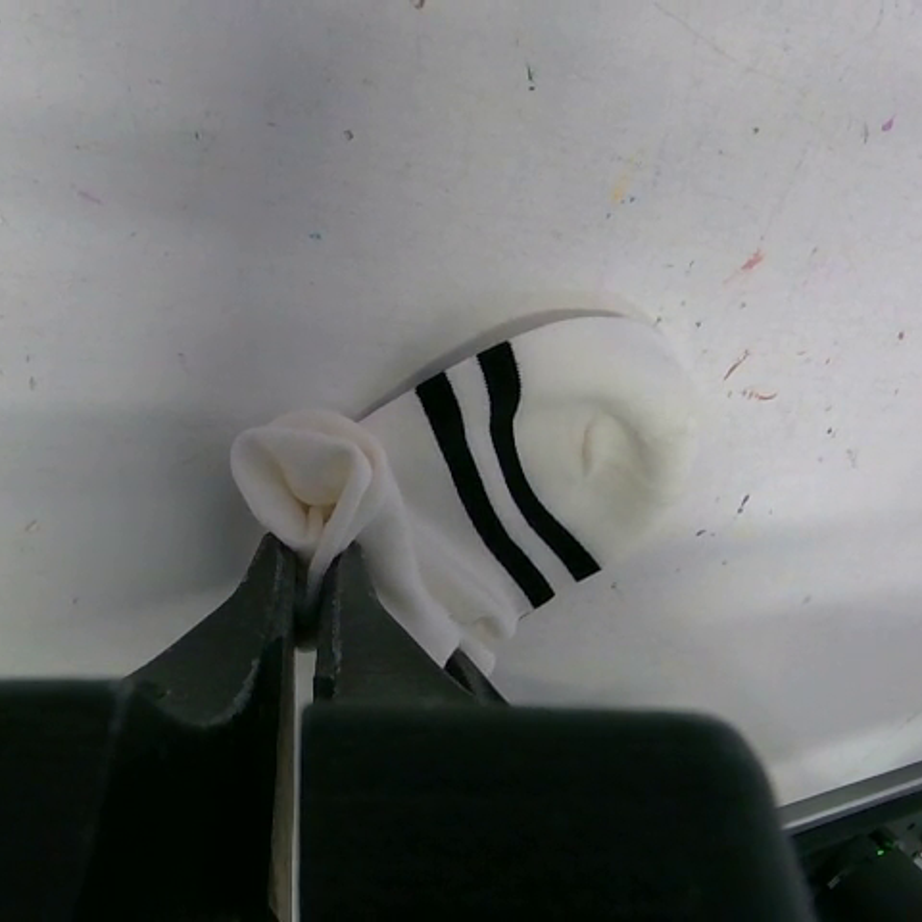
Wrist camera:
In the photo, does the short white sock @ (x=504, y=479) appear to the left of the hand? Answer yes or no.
no

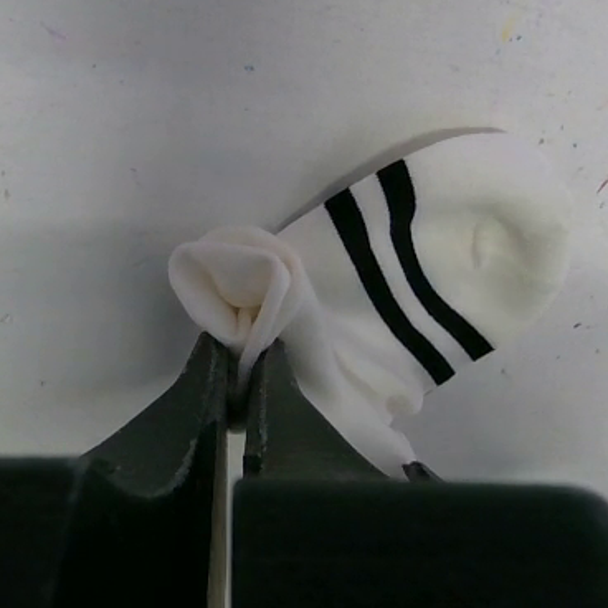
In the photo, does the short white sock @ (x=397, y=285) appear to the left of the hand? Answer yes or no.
no

